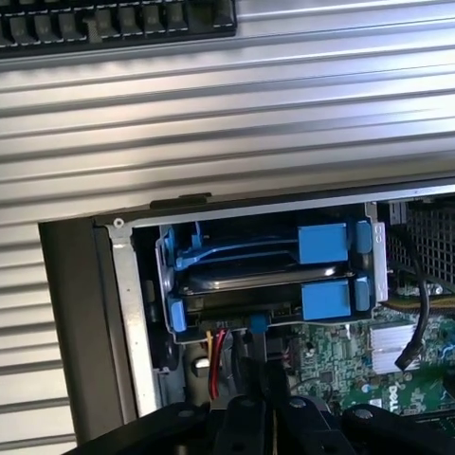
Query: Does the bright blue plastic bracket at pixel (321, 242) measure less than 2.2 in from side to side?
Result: Yep.
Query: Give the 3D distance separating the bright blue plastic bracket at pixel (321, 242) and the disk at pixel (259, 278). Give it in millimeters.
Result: 40
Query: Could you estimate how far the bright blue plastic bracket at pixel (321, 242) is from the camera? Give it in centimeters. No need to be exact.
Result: 20
